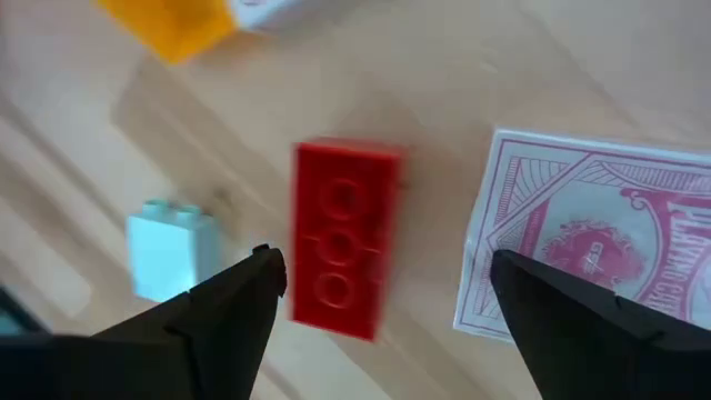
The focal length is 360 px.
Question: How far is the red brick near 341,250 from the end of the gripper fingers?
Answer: I'd put it at 1.7 centimetres.

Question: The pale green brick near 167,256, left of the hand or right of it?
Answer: Left, judging by the image.

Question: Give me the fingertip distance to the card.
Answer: Around 6.4 centimetres, I'd say.

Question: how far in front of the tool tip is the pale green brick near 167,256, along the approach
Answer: The pale green brick near 167,256: 3.0 centimetres.

